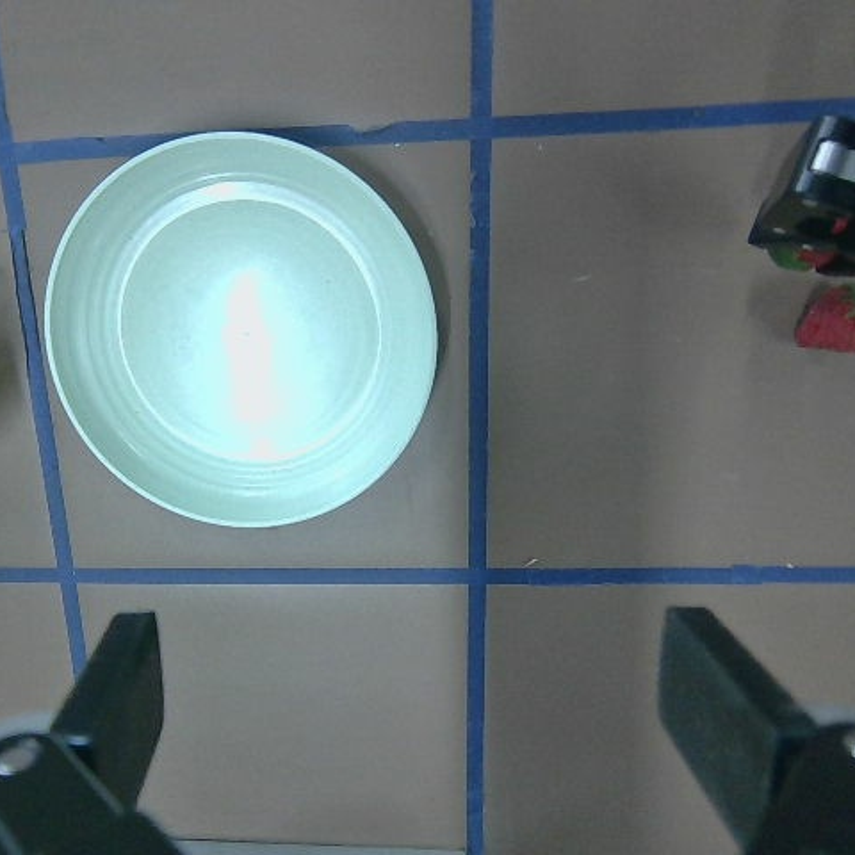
Left or right: where is the strawberry at column 839, row 321 relative to the jaws?
1: right
2: left
1
Say the move that gets the fingers lined up with the plate at column 241, row 328.
1: 2.9 in right and 1.2 in down
2: 2.9 in left and 1.2 in down
3: 2.9 in left and 1.2 in up
4: 2.9 in right and 1.2 in up
3
From the tips of the fingers, how far forward along the approach axis is the plate at column 241, row 328?
1: 11.1 in
2: 22.1 in
3: 5.6 in
4: 44.0 in
1
Using the camera on my hand, how far up or down is the strawberry at column 839, row 321 from where I point?
1: 1.5 in down
2: 1.5 in up
2
Estimate how far from the lens the strawberry at column 839, row 321 is.
1: 30.9 in
2: 7.5 in
3: 15.2 in
4: 62.6 in
3
